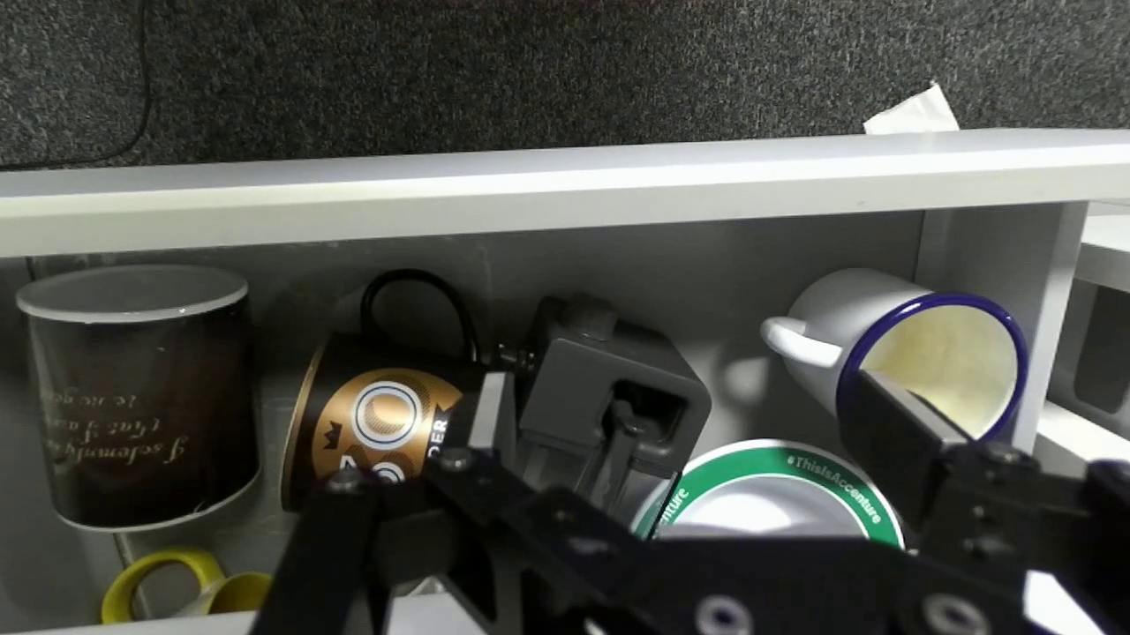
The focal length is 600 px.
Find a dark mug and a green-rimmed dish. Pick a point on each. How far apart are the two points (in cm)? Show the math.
Dark mug: at (141, 406), depth ~ 25.3 cm
Green-rimmed dish: at (760, 460), depth ~ 33.9 cm
Offset in the image plane ~ 29.2 cm
Depth offset = 33.9 - 25.3 = 8.6 cm
Distance = sqrt(offset in the image plane**2 + depth offset**2) = sqrt(29.2**2 + 8.6**2) = 30.4 cm
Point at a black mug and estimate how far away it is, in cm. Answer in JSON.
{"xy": [375, 414], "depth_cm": 26.6}
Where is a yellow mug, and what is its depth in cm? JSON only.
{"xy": [238, 593], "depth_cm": 33.4}
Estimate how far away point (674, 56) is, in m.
0.963
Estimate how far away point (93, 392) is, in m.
0.248
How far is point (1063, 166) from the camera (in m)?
0.202
